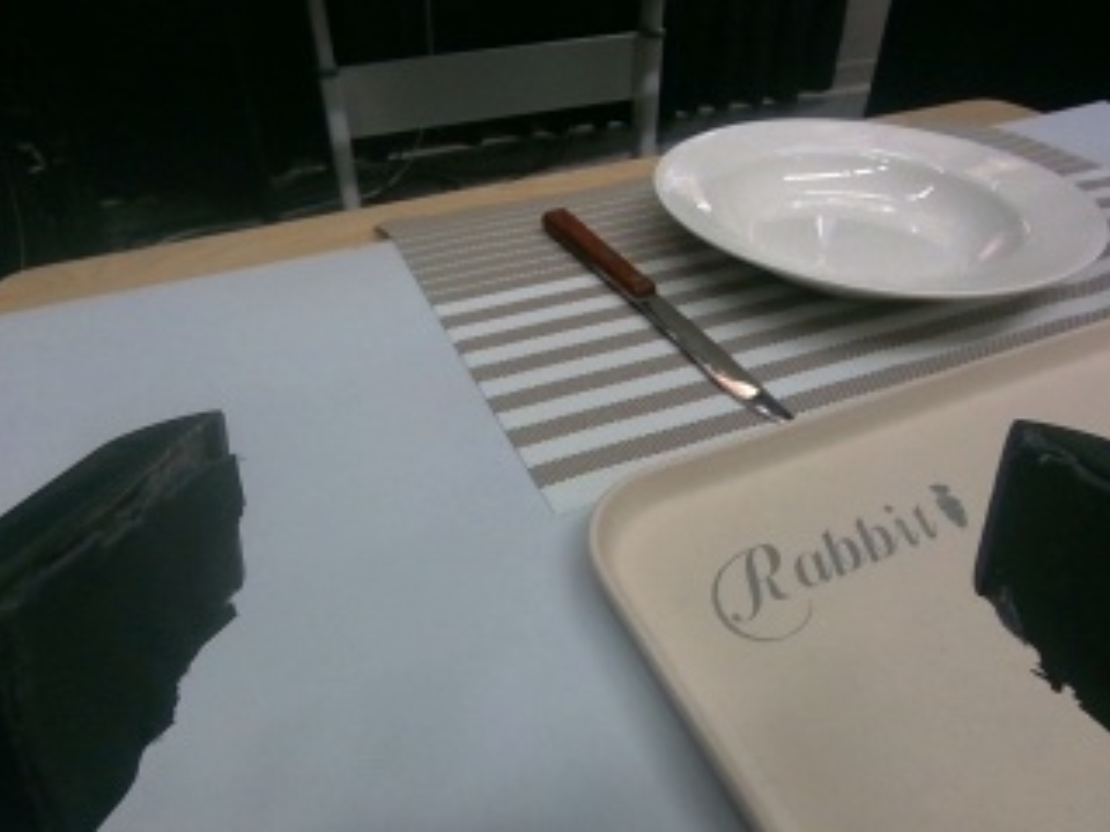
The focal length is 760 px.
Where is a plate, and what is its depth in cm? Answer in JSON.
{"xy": [872, 209], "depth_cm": 42.6}
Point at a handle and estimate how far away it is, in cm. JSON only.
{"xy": [567, 227], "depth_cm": 40.9}
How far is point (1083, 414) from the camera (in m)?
0.290
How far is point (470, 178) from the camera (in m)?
2.080
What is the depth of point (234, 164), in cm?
160.5
